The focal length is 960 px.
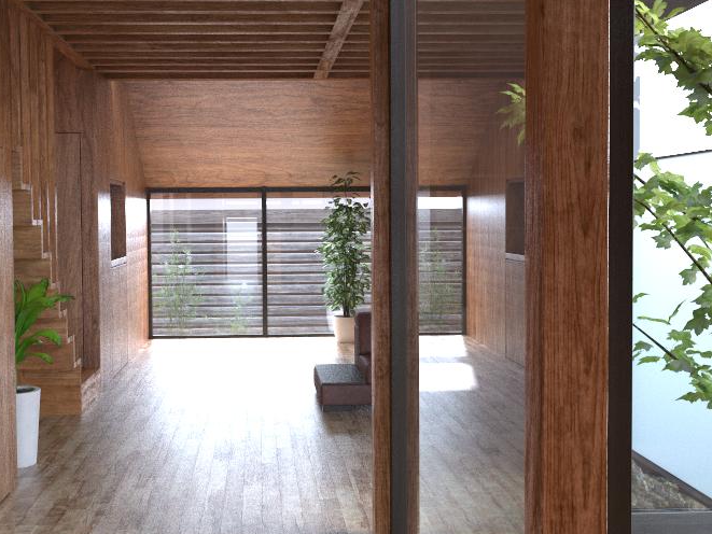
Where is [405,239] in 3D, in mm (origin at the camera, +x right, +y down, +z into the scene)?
(171, -96, 3334)

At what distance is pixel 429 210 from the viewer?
2870mm

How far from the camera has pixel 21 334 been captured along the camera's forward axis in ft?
15.6

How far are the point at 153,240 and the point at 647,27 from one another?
7426 mm

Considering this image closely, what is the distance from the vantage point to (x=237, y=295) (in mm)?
9825

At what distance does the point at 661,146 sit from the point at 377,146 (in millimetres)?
1072

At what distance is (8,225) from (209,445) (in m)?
1.68

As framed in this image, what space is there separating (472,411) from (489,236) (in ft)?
1.51

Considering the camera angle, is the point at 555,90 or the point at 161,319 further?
the point at 161,319

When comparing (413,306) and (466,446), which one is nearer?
(466,446)

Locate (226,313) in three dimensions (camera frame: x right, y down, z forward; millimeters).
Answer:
(-1338, 485, 9827)

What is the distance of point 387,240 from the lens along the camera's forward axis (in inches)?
140

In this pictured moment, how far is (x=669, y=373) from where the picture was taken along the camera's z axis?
370 centimetres

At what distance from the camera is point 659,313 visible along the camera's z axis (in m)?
3.68

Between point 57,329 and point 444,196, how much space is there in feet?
11.7

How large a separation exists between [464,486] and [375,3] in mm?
1870

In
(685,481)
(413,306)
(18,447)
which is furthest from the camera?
(18,447)

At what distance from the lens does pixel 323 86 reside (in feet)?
27.6

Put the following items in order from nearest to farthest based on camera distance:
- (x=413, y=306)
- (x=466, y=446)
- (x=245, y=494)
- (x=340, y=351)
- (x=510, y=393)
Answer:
(x=510, y=393) → (x=466, y=446) → (x=413, y=306) → (x=245, y=494) → (x=340, y=351)

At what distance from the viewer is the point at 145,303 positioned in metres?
9.50

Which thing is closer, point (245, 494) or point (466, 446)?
point (466, 446)

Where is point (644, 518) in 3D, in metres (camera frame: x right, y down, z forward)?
(1.09, 0.95, 3.71)

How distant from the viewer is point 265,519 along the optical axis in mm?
3918
